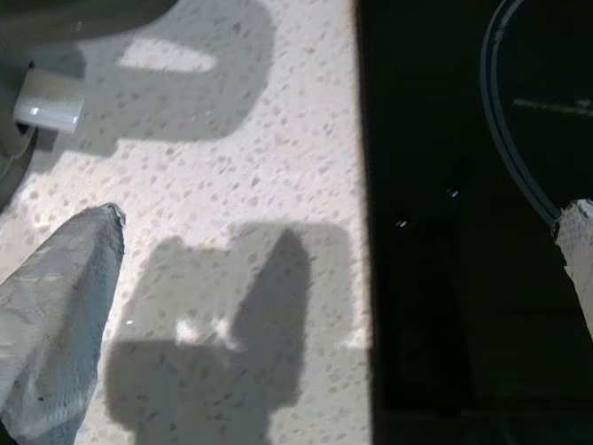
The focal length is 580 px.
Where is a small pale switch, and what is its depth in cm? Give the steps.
Pixel: (50, 101)
Opposite edges: (43, 128), (57, 73)
Size in pixels = √((57 - 43)² + (128 - 73)²) = 57 px
True size ≈ 1.7 cm
Depth = focal length · true size / size in pixels = 580 · 1.7 / 57 = 17.3 cm
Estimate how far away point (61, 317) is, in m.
0.087
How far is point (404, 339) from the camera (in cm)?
22.5
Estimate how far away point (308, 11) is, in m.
0.269
